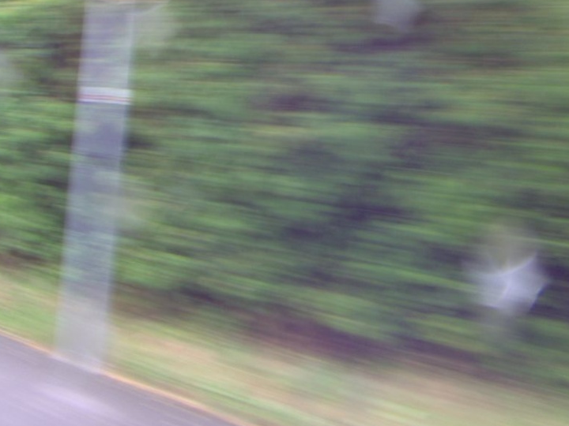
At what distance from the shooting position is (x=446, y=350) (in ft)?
17.0

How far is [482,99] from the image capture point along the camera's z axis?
183 inches

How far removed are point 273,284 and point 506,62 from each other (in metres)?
2.14

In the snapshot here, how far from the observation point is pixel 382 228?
6144mm

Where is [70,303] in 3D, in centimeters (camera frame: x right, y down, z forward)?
(-166, 69, 633)

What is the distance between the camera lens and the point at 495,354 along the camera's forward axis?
5299mm

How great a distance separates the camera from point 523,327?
5.27m

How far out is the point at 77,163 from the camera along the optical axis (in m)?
6.58

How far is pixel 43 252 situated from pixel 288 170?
2977 millimetres

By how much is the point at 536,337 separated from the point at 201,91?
277 centimetres

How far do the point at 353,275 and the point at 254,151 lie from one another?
41.5 inches

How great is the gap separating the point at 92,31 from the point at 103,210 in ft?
4.74

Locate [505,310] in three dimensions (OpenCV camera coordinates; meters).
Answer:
(1.47, 0.62, 5.04)

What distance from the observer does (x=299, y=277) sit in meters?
5.45

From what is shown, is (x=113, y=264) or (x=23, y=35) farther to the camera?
(x=23, y=35)

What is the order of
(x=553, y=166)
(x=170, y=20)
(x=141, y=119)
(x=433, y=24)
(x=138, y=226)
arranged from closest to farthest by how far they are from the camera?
(x=553, y=166), (x=433, y=24), (x=170, y=20), (x=138, y=226), (x=141, y=119)

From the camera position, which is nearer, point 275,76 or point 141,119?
point 275,76

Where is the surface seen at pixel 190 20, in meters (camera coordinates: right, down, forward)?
(-0.63, -1.27, 5.45)

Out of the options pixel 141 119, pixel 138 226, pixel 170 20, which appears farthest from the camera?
pixel 141 119

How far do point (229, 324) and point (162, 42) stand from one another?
202 centimetres

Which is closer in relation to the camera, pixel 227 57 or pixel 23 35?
pixel 227 57

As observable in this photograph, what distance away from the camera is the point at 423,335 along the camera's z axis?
17.4 feet

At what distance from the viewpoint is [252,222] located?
5.43 metres
